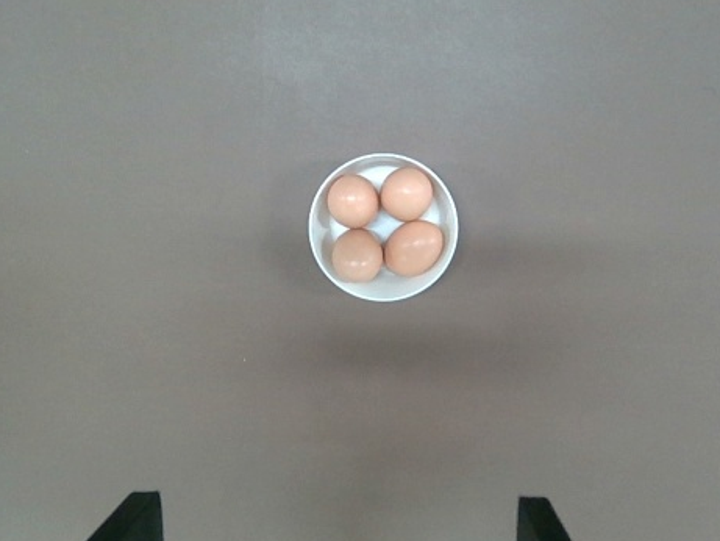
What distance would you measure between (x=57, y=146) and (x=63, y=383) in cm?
22.4

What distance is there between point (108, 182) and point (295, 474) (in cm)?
32.4

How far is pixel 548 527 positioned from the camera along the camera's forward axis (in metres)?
0.12

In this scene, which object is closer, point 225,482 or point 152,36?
point 152,36

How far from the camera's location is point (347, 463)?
586mm

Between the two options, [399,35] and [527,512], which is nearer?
[527,512]

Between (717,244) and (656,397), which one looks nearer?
(717,244)

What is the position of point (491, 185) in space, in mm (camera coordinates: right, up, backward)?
(113, 73, -515)

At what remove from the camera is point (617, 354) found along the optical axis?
0.54 metres

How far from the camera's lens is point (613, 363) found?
1.787ft

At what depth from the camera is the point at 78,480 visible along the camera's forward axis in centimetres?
61.1

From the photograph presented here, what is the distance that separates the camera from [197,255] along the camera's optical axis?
1.798 feet

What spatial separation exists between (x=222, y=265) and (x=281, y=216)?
71 millimetres

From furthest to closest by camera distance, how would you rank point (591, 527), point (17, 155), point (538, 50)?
point (591, 527) → point (17, 155) → point (538, 50)

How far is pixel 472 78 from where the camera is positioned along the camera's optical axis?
49.6 cm

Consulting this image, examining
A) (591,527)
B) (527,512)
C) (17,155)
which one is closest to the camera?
(527,512)

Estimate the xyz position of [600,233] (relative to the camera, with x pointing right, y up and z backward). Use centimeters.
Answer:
(21.0, 3.2, -51.8)

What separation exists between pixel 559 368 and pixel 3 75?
54.8 cm

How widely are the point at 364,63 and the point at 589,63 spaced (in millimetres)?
183

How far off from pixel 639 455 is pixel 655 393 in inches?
2.59

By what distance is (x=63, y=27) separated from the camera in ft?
1.67

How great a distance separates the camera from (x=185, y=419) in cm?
58.7

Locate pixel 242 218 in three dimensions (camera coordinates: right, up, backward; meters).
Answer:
(-0.102, 0.046, -0.537)
